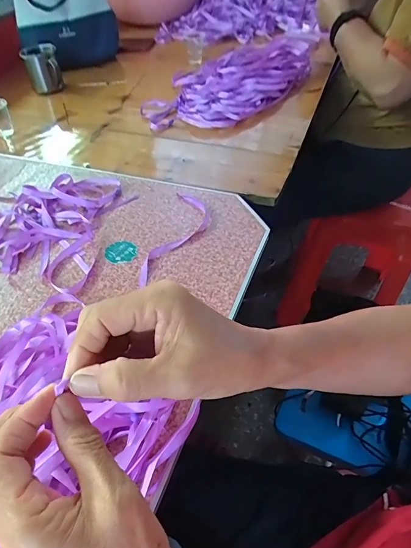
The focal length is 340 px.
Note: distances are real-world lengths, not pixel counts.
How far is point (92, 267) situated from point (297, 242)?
1.030 meters

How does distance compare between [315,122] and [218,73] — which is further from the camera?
[315,122]

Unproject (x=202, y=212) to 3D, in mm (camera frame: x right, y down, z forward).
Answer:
(-9, -84, 544)

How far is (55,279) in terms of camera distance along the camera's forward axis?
0.444 meters

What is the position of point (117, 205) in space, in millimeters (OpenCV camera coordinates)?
(-143, -102, 561)

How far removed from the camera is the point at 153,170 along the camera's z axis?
25.32 inches

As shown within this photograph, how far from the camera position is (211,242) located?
0.497 m

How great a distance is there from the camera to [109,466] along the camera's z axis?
15.8 centimetres

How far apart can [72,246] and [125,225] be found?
8.5cm

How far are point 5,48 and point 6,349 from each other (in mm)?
1007

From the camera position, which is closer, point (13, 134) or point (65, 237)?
point (65, 237)

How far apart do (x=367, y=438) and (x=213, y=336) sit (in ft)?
1.933

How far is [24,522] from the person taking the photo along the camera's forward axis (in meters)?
0.126

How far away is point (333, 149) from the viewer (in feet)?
3.049

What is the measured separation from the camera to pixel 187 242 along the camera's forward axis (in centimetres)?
49.7

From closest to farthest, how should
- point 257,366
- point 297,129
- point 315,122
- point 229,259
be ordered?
point 257,366 → point 229,259 → point 297,129 → point 315,122

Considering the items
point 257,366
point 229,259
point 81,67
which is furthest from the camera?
point 81,67

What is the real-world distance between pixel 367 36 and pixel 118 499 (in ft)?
2.913

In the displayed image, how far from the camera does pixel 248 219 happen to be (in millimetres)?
531

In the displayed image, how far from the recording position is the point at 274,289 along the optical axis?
1.413 metres

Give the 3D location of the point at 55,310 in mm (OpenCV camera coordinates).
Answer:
(-189, 47, 411)

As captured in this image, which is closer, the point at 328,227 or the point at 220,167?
the point at 220,167

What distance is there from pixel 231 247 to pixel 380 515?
372 millimetres
